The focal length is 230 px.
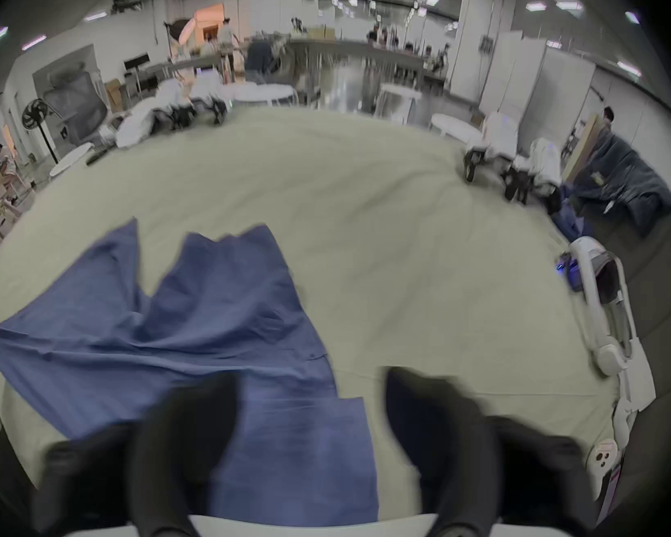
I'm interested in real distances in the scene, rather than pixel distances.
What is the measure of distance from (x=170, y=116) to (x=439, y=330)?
934 mm

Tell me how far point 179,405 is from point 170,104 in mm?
897

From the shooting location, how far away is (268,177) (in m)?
0.384

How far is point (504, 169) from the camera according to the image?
44.1cm

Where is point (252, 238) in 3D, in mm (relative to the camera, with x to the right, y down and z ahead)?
(-108, -40, 287)

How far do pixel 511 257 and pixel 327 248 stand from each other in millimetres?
325

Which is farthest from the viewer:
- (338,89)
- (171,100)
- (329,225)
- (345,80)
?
(345,80)

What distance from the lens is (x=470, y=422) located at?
54 millimetres

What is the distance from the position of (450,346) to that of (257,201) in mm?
336

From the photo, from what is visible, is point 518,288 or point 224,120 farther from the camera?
point 224,120

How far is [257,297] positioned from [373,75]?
19.150 ft

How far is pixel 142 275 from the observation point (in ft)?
0.779

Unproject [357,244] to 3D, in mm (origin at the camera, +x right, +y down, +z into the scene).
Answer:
(29, -33, 307)

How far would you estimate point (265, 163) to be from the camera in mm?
413

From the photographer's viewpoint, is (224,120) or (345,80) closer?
(224,120)

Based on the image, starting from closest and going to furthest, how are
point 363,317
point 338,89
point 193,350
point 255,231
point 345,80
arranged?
point 193,350
point 363,317
point 255,231
point 338,89
point 345,80

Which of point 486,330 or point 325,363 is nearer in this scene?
point 325,363

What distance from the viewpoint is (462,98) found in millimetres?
3737

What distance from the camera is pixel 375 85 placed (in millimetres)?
3555

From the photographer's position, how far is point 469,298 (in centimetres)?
27.5

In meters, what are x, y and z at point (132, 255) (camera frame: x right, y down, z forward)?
(-0.289, -0.018, 0.245)

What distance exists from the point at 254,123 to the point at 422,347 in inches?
26.87

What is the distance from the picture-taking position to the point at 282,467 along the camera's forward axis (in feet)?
0.485
